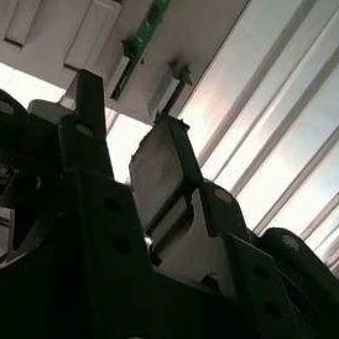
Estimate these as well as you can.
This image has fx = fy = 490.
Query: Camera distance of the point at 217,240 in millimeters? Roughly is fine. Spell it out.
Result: One hundred eight millimetres
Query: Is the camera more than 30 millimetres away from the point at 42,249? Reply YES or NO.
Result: YES
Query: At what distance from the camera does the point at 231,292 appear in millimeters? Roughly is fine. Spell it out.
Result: Ninety-five millimetres
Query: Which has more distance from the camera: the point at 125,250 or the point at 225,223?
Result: The point at 225,223
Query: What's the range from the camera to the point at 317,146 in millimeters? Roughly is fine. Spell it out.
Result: Three hundred ninety-five millimetres
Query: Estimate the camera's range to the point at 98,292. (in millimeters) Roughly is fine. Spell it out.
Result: Seventy-two millimetres
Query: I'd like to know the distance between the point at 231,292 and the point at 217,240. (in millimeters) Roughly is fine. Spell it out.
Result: Fifteen millimetres
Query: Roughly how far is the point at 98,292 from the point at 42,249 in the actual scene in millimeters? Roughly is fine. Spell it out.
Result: Seventeen millimetres
